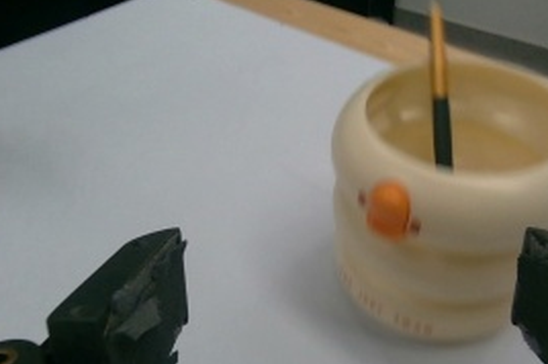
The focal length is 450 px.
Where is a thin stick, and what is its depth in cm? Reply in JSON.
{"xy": [436, 82], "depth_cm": 19.7}
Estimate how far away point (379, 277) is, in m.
0.198
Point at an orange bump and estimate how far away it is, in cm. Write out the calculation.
Location: (389, 207)
Opposite edges: (390, 180), (390, 238)
Apparent size = 238 − 180 = 58 px
True size ≈ 2.1 cm
Depth = focal length × true size / apparent size = 450 × 2.1 / 58 = 16.3 cm
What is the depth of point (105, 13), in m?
0.504
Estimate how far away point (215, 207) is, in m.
0.288
